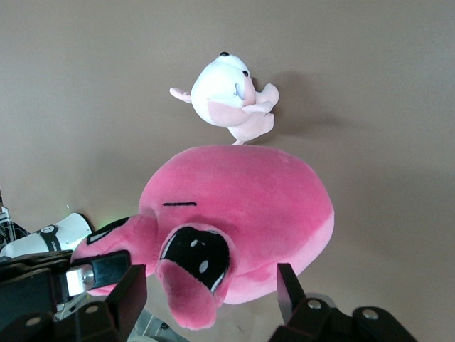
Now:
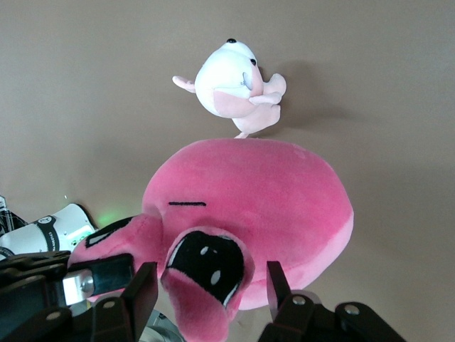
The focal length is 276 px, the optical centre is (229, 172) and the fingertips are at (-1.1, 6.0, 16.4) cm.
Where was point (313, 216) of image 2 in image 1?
[295, 214]
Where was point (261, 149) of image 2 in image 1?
[248, 154]
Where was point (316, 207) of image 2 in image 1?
[297, 206]
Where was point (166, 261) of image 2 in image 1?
[160, 254]
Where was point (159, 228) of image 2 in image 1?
[154, 227]
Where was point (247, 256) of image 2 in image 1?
[232, 248]
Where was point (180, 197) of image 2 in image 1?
[173, 198]
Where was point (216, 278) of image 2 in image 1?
[204, 267]
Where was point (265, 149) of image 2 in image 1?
[251, 154]
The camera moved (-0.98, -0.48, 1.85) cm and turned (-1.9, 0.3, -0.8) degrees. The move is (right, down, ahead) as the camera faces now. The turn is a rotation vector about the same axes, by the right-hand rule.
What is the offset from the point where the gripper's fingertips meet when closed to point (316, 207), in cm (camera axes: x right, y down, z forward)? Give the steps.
Match in image 1: (297, 206)
Lens distortion: small
Without the rotation = (297, 206) rotated by (1.9, -0.3, 0.8) degrees = (295, 198)
Parallax in x = 295 - 316 = -21 px
Pixels from centre = 295 - 229 = 66 px
Depth = (focal length * move right - pixels from centre * move ahead) / parallax = (276 * (-0.98) - 66 * 1.85) / (-21) = (-270.48 - 122.1) / (-21) = -392.58 / (-21) = 18.7 cm
Right of the camera = (x - centre x) * depth / focal length = (316 - 229) * 18.7 / 276 = 5.9 cm
Down from the camera = (y - centre y) * depth / focal length = (207 - 172) * 18.7 / 276 = 2.4 cm
From the fingertips = (right, down, depth) - fingertips = (5.9, 2.4, 18.7) - (-1.1, 6.0, 16.4) = (7.0, -3.6, 2.3) cm
Is that point where the fingertips would close? no
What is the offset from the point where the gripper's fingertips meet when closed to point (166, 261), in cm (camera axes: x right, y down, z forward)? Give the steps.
Match in image 1: (160, 254)
Lens distortion: small, but the parallax is too slight for a reliable depth
Depth by eye ~ 16.0 cm
Right of the camera = (x - centre x) * depth / focal length = (166 - 229) * 16.0 / 276 = -3.7 cm
Down from the camera = (y - centre y) * depth / focal length = (261 - 172) * 16.0 / 276 = 5.2 cm
From the fingertips = (right, down, depth) - fingertips = (-3.7, 5.2, 16.0) - (-1.1, 6.0, 16.4) = (-2.6, -0.8, -0.4) cm
Is that point where the fingertips would close? maybe
